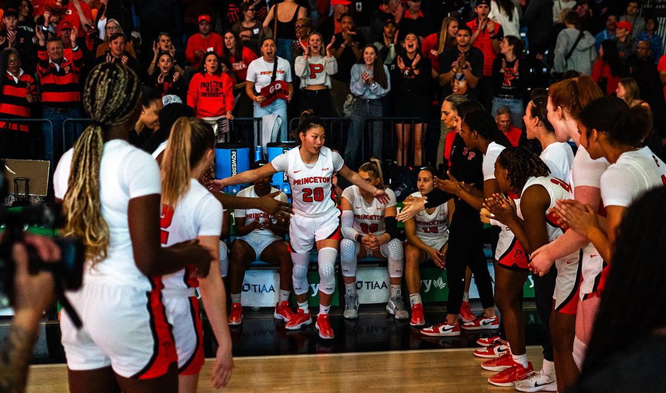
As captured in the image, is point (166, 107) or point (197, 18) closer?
point (166, 107)

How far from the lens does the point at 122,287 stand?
2.16 m

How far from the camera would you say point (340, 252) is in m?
6.04

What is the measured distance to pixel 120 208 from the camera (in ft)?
7.01

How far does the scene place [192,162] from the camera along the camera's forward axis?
2.68m

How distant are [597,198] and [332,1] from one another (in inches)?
268

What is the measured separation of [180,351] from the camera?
8.30 feet

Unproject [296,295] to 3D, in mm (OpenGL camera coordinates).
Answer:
(-312, -844, -5930)

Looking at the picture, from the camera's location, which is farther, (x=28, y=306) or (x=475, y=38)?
(x=475, y=38)

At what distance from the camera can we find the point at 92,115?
2.23 meters

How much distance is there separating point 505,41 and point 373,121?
1.87 metres

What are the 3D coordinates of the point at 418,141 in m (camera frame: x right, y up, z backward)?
(1.03, 0.67, -8.37)

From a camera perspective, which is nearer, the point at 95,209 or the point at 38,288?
the point at 38,288

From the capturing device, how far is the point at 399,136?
8367 millimetres

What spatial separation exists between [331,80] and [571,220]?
6.33m

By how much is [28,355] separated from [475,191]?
3.82 metres

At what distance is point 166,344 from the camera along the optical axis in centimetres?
224

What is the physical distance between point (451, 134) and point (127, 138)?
15.0 feet

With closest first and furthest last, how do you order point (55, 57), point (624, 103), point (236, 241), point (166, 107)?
point (624, 103) → point (166, 107) → point (236, 241) → point (55, 57)

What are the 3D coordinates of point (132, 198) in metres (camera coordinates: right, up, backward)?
(-0.60, -0.01, -2.09)

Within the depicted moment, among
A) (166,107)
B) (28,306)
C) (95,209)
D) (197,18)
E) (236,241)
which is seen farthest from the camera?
(197,18)

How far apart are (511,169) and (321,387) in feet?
6.03

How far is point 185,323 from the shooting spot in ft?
8.35
